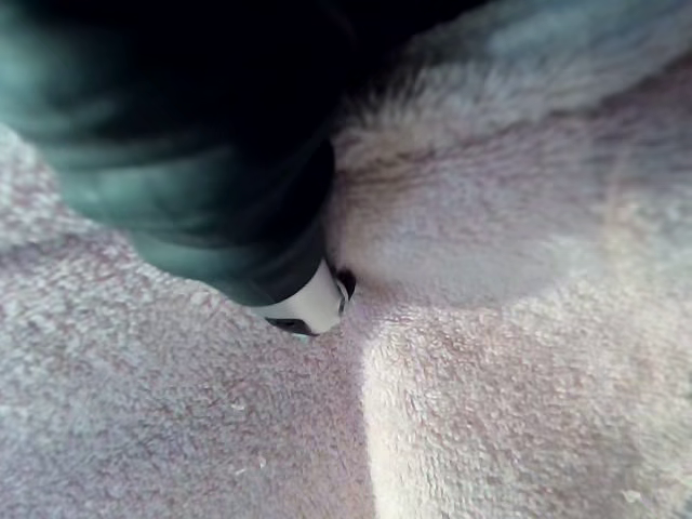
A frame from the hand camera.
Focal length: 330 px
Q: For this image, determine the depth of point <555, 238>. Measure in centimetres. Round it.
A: The camera is 12 cm from point <555, 238>.
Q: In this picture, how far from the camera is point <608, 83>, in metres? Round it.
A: That's 0.08 m.
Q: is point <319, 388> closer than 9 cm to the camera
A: nope
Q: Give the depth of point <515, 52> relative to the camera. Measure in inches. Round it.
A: Estimated at 3 in.
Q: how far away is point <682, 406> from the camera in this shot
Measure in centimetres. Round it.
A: Close to 13 cm.
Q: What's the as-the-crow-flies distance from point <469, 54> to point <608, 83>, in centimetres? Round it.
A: They're about 4 cm apart.
